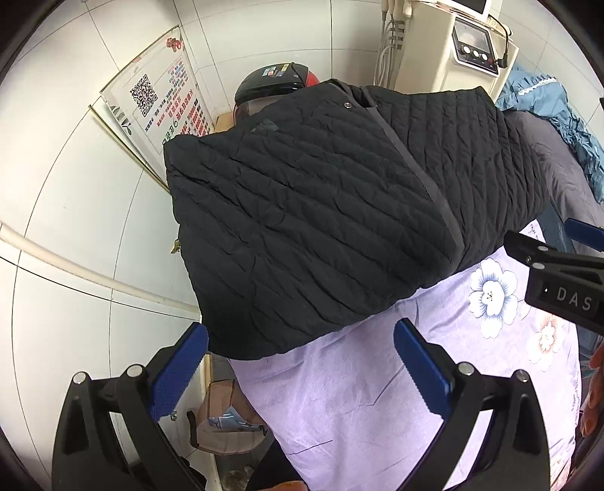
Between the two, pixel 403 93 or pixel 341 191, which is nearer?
pixel 341 191

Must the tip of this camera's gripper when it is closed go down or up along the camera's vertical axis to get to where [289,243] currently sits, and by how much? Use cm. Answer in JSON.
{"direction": "up", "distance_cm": 4.4}

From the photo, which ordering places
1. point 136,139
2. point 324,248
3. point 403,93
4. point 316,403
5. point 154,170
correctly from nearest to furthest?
point 324,248 < point 316,403 < point 136,139 < point 154,170 < point 403,93

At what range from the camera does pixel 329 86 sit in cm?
25.8

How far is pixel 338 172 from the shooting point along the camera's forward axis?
21.0 centimetres

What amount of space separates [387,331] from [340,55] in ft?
3.47

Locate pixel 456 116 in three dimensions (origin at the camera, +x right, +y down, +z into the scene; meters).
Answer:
(0.212, -0.190, 0.225)

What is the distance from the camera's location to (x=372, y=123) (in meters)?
0.23

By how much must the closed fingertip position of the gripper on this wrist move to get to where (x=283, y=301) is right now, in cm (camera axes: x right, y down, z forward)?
(-1.5, 0.3, 5.5)

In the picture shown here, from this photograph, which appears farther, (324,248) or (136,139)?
(136,139)

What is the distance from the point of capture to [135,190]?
0.50m

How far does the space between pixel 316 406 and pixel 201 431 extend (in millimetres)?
751

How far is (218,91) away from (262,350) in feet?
3.53

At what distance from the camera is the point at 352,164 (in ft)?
0.70

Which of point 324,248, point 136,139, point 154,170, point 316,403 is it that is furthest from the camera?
point 154,170

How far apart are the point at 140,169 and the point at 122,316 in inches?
16.00

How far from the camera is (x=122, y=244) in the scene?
0.48 m

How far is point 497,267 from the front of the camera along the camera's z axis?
1.042ft

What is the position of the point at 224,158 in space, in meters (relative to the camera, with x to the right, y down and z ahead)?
(-0.077, -0.094, 0.207)

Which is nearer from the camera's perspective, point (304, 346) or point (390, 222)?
point (390, 222)

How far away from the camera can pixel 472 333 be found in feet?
0.95

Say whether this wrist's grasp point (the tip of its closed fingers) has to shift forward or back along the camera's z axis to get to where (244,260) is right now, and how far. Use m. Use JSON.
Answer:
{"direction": "forward", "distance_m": 0.059}

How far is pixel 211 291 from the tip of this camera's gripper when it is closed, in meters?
0.09

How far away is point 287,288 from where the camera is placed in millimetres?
187

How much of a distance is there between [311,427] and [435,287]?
0.27 m

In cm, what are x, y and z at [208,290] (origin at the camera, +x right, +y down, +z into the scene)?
(-7.8, 3.1, 18.4)

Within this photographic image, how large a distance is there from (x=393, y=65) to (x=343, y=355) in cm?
92.7
